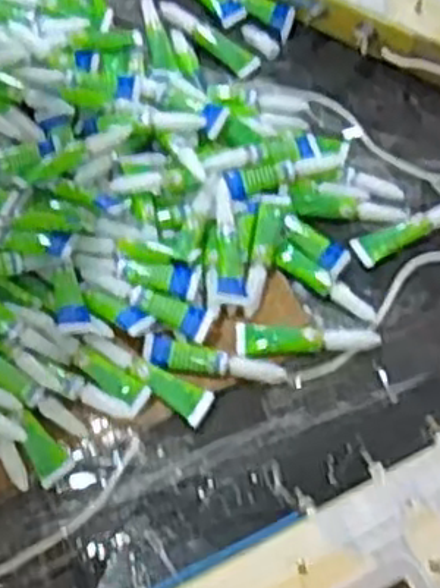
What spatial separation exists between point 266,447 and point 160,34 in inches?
11.97

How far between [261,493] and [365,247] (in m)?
0.171

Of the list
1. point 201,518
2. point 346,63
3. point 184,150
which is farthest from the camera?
point 346,63

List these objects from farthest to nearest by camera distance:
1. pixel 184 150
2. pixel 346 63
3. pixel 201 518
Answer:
pixel 346 63 > pixel 184 150 > pixel 201 518

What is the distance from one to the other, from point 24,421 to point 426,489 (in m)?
0.218

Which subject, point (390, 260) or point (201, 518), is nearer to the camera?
point (201, 518)

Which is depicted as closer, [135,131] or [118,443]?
[118,443]

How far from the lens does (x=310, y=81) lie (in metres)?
0.670

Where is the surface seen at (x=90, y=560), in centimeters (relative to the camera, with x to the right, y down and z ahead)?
(-6.9, 14.3, 50.1)

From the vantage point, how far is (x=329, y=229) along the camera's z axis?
605 mm

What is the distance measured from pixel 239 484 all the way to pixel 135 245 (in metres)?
0.152

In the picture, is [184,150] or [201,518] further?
[184,150]

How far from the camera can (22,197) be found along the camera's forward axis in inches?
22.39

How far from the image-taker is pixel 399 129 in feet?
2.166

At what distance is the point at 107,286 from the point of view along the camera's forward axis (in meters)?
0.562

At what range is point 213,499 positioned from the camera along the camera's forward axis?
0.524 meters

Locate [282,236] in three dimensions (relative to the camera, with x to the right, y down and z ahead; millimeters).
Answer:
(38, -35, 594)

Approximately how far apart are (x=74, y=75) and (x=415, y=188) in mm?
232

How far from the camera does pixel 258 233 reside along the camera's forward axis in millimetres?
593

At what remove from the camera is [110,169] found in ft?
1.958

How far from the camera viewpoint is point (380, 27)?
0.656m

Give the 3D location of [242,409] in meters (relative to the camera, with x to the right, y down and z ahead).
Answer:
(0.013, 0.067, 0.551)

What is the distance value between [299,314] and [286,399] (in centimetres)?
5.2
